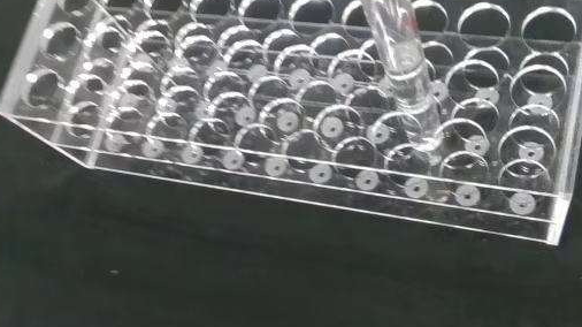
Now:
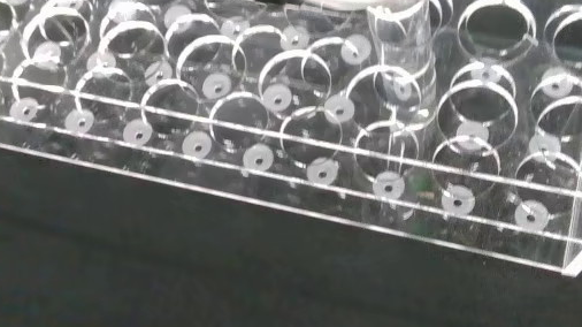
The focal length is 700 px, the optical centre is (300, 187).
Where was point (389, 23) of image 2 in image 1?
[399, 81]
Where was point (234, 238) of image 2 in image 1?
[306, 232]
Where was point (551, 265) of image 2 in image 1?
[538, 238]
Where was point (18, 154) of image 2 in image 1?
[149, 179]
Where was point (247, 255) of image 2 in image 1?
[317, 243]
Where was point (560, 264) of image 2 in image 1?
[544, 237]
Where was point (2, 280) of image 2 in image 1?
[149, 269]
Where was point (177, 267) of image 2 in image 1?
[268, 254]
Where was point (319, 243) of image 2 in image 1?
[367, 232]
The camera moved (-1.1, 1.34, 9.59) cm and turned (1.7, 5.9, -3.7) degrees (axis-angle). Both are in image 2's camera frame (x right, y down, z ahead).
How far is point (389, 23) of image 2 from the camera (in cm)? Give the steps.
Match in image 1: (399, 81)
Lens distortion: small
With the camera's turn undone = (399, 81) rotated by (-1.7, -5.9, 3.7) degrees = (332, 107)
Disparity in y = 107 − 23 = 84 px
Pixels from centre = 107 − 187 = -80 px
Depth = (focal length × move down − pixels from centre × move ahead) ÷ disparity = (700 × 1.34 − (-80) × 9.59) ÷ 84 = (938 − (-767.2)) ÷ 84 = 1705.2 ÷ 84 = 20.3 cm
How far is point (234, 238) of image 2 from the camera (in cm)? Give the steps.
Match in image 1: (306, 232)
Lens distortion: small
With the camera's turn undone = (306, 232) rotated by (-1.7, -5.9, 3.7) degrees = (230, 251)
Disparity in y = 251 − 238 = 13 px
Pixels from centre = 251 − 187 = 64 px
Depth = (focal length × move down − pixels from centre × move ahead) ÷ disparity = (700 × 1.34 − 64 × 9.59) ÷ 13 = (938 − 613.76) ÷ 13 = 324.24 ÷ 13 = 24.9 cm
